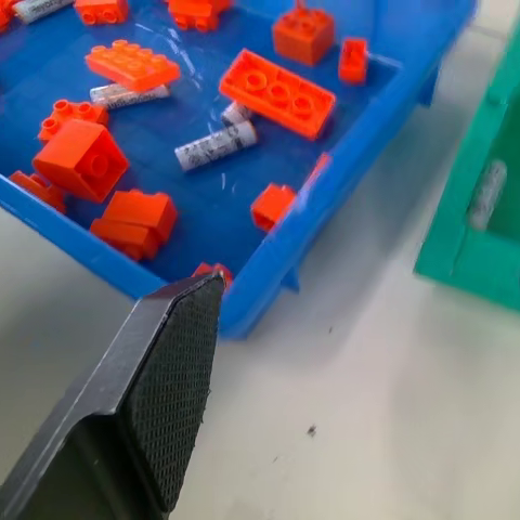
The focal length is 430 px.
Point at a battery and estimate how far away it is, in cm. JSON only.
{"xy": [204, 151], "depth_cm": 24.5}
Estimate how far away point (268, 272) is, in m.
0.162
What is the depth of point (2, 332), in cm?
22.1
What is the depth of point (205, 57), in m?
0.292
